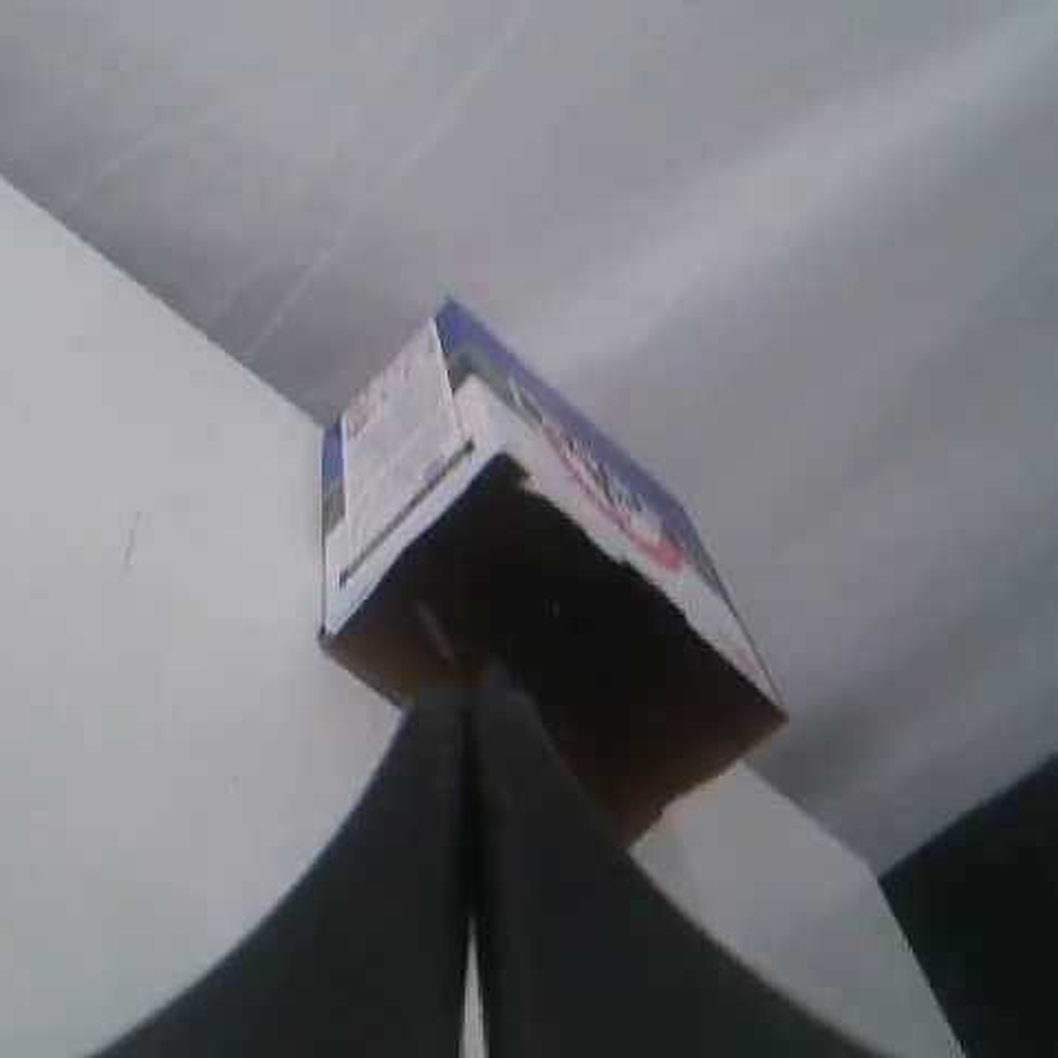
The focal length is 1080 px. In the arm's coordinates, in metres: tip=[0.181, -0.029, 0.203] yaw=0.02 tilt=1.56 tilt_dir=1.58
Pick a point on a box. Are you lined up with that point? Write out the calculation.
Box: at (523, 571)
Where the gripper would land if it went straight down: below the picture
Error right in the picture ≈ 0.144 m
Error up in the picture ≈ 0.388 m
Picture right, in the arm's axes = (cos(yaw), sin(yaw)) = (cos(0.02), sin(0.02)) = (1.000, 0.020)
Picture up, in the arm's axes = (-sin(yaw), cos(yaw)) = (-0.020, 1.000)
Move = error right × picture right + error up × picture up = 0.144 × (1.000, 0.020) + 0.388 × (-0.020, 1.000) = (0.136, 0.391) m
New position = tip + move = (0.181, -0.029) + (0.136, 0.391) = (0.317, 0.362) m
Length of the move = √(0.136² + 0.391²) = 0.414 m
Lined up (within 0.02 m)? 0.414 ≥ 0.02, so no
